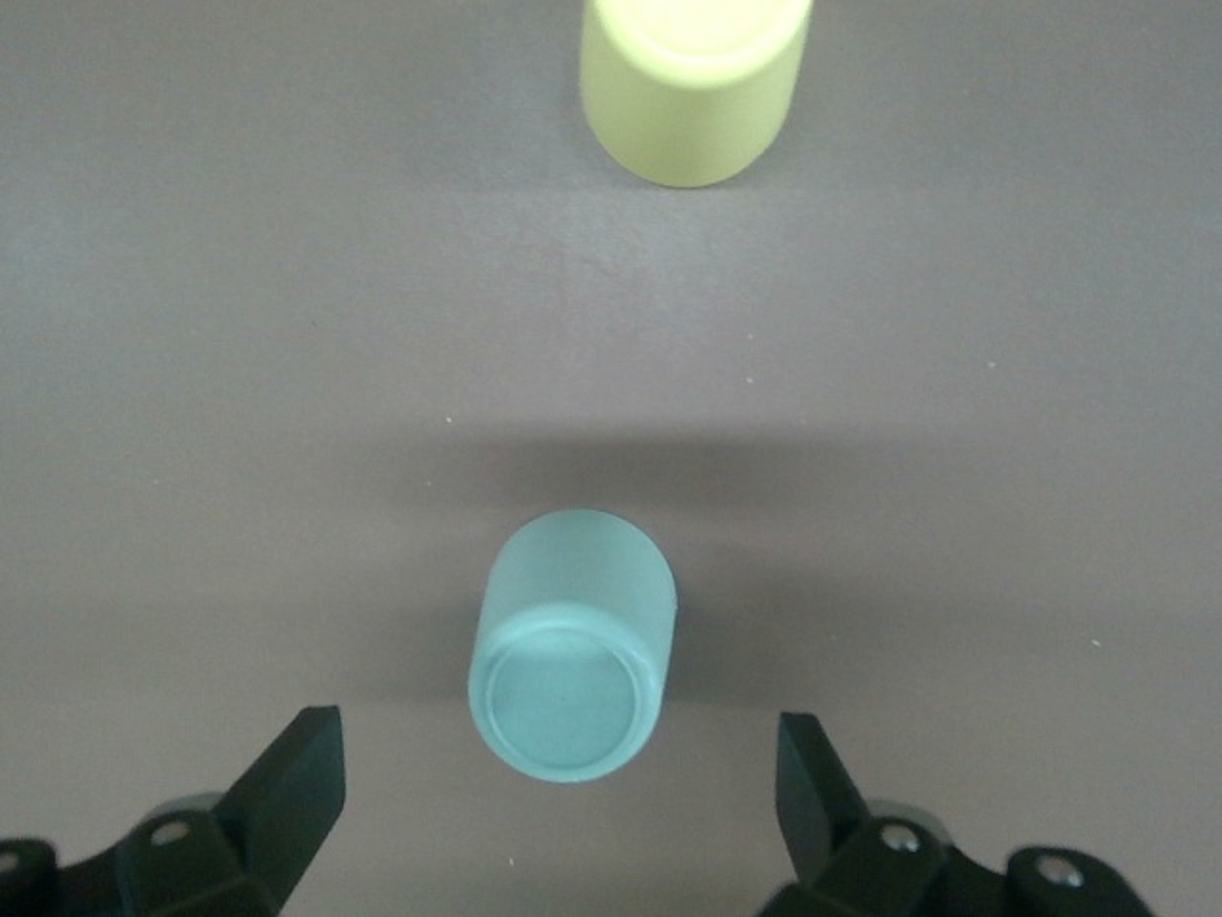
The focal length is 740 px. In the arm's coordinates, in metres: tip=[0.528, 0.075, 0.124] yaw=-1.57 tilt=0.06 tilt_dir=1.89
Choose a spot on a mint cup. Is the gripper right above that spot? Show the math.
Mint cup: at (573, 646)
Where the gripper would land: (583, 656)
Gap right in the picture ≈ -0.002 m
Gap up in the picture ≈ 0.002 m
Picture right, in the arm's axes = (cos(yaw), sin(yaw)) = (cos(-1.57), sin(-1.57)) = (0.001, -1.000)
Picture up, in the arm's axes = (-sin(yaw), cos(yaw)) = (1.000, 0.001)
Move = gap right * picture right + gap up * picture up = -0.002 * (0.001, -1.000) + 0.002 * (1.000, 0.001) = (0.002, 0.002) m
Goal = tip + move = (0.528, 0.075) + (0.002, 0.002) = (0.530, 0.077) m
Distance to move = sqrt(0.002^2 + 0.002^2) = 0.003 m
Lined up (within 0.02 m)? 0.003 < 0.02, so yes
